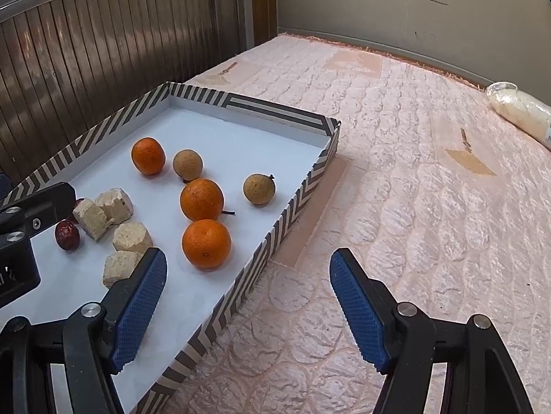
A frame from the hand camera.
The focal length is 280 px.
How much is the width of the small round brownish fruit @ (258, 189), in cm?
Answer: 2.4cm
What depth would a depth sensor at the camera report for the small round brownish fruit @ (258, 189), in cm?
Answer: 20.7cm
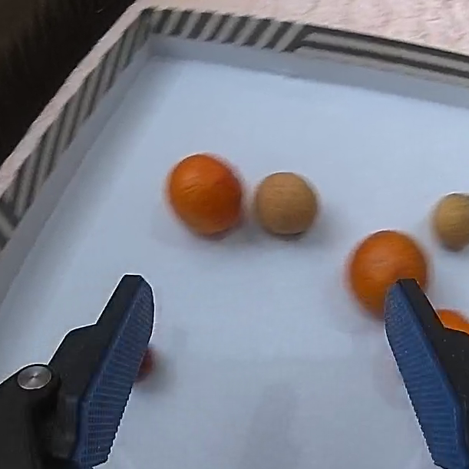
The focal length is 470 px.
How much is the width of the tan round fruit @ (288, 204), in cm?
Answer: 2.6cm
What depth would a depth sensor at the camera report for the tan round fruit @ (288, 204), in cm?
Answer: 19.1cm
